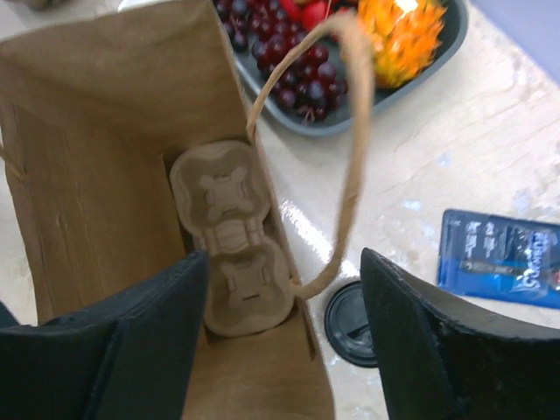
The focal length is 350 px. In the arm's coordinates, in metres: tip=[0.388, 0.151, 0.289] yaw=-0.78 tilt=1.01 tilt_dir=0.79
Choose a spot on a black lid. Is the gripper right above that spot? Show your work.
Black lid: pixel (346, 327)
Where the gripper would land: (284, 259)
Error right in the picture ≈ 0.073 m
Error up in the picture ≈ -0.078 m
Picture right, in the arm's axes = (cos(yaw), sin(yaw)) = (cos(-0.78), sin(-0.78)) = (0.711, -0.703)
Picture up, in the arm's axes = (-sin(yaw), cos(yaw)) = (0.703, 0.711)
Move = error right × picture right + error up × picture up = 0.073 × (0.711, -0.703) + (-0.078) × (0.703, 0.711) = (-0.003, -0.107) m
New position = tip + move = (0.388, 0.151) + (-0.003, -0.107) = (0.385, 0.044) m
Length of the move = √((-0.003)² + (-0.107)²) = 0.107 m
Lined up (within 0.02 m)? 0.107 ≥ 0.02, so no
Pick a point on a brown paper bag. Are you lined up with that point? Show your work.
Brown paper bag: pixel (111, 100)
Where the gripper would land: (284, 259)
Error right in the picture ≈ -0.120 m
Error up in the picture ≈ 0.108 m
Picture right, in the arm's axes = (cos(yaw), sin(yaw)) = (cos(-0.78), sin(-0.78)) = (0.711, -0.703)
Picture up, in the arm's axes = (-sin(yaw), cos(yaw)) = (0.703, 0.711)
Move = error right × picture right + error up × picture up = -0.120 × (0.711, -0.703) + 0.108 × (0.703, 0.711) = (-0.009, 0.161) m
New position = tip + move = (0.388, 0.151) + (-0.009, 0.161) = (0.379, 0.312) m
Length of the move = √((-0.009)² + 0.161²) = 0.161 m
Lined up (within 0.02 m)? 0.161 ≥ 0.02, so no
